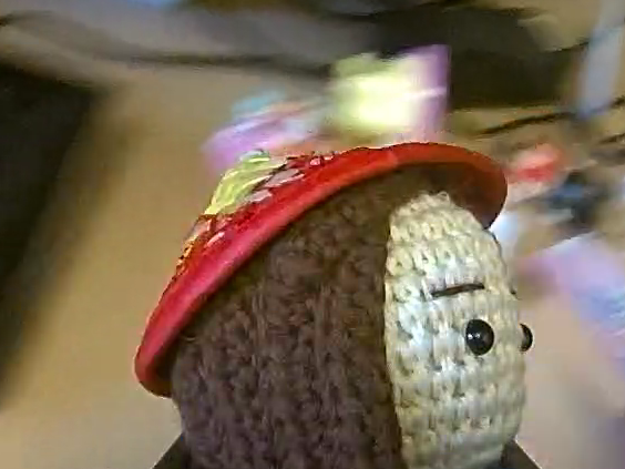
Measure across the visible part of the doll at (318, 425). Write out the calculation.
True span ≈ 4.9 cm
Edge pixels: (183, 435), (520, 412)
Span in pixels = sqrt((520 - 183)^2 + (435 - 412)^2) = 338 px
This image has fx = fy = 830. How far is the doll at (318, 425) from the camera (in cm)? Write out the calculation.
Depth = focal length * true span / span in pixels = 830 * 4.9 / 338 = 12.0 cm
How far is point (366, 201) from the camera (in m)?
0.117
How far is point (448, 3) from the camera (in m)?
0.434
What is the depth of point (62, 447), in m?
0.235
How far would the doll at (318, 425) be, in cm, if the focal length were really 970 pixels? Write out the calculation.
Depth = focal length * true span / span in pixels = 970 * 4.9 / 338 = 14.1 cm
